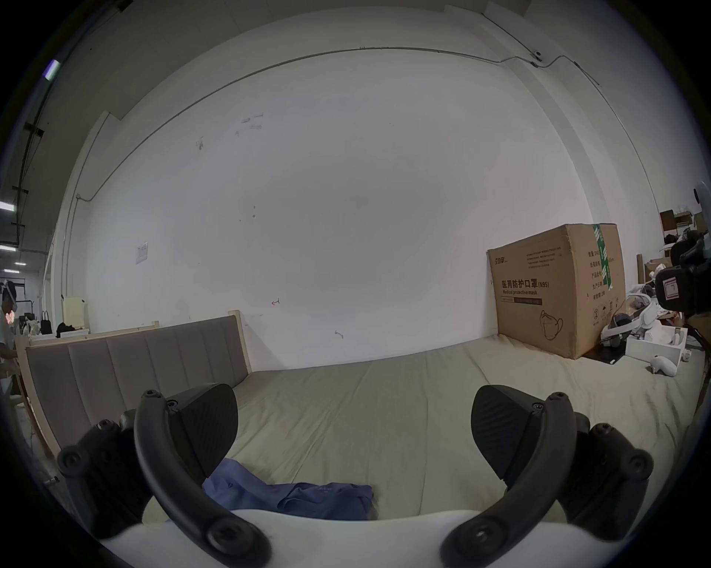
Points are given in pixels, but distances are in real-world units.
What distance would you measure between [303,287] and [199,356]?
64.7cm

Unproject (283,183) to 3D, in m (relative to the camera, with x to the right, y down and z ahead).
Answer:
(-0.444, -0.623, 1.157)

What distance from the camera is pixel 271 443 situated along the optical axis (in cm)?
43.6

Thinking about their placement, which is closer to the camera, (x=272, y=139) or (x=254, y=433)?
(x=254, y=433)

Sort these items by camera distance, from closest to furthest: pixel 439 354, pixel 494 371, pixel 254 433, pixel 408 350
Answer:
pixel 254 433
pixel 494 371
pixel 439 354
pixel 408 350

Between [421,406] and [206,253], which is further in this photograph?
[206,253]

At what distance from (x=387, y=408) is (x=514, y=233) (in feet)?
4.105

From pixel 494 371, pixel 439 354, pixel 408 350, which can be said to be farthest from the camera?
pixel 408 350

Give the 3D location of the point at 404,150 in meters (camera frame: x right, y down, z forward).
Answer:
(0.304, -0.840, 1.119)

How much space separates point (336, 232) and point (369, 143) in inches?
24.85

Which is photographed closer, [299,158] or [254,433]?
[254,433]

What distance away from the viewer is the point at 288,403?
686mm

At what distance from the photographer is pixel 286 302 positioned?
3.741 ft

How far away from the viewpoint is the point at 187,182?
1.202 meters

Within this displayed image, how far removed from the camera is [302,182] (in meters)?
1.150

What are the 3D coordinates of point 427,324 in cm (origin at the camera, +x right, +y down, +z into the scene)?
(39.3, 21.7, 109.4)

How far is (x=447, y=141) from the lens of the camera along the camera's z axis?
1097mm

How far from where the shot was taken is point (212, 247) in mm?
1173

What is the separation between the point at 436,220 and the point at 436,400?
929mm

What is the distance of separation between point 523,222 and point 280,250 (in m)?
1.549

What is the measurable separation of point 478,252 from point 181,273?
6.497 ft

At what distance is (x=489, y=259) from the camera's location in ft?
3.543

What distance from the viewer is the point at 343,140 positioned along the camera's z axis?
1.144 m
